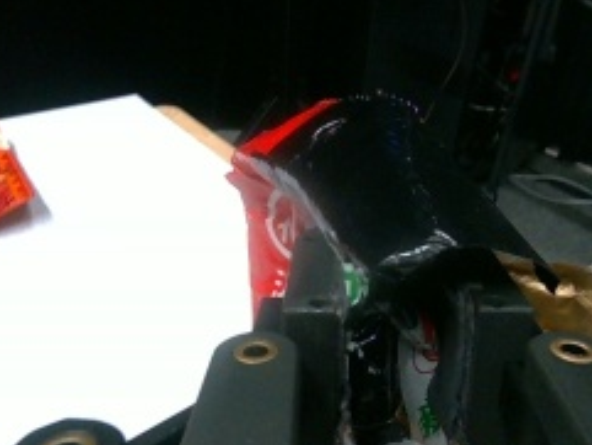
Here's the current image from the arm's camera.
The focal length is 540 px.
Along the optical axis, point <146, 124> is offset behind the bag at <364, 183> by 567 millimeters.
The photo places point <448, 330> at a depth of 80 millimeters.
Depth-wise, of point <178, 38> and point <418, 266>, the nearer is point <418, 266>.
Point <70, 252> appears at a camera distance of 450 millimeters.
Relative to the camera, point <1, 279> sits at a depth of 418 millimeters.
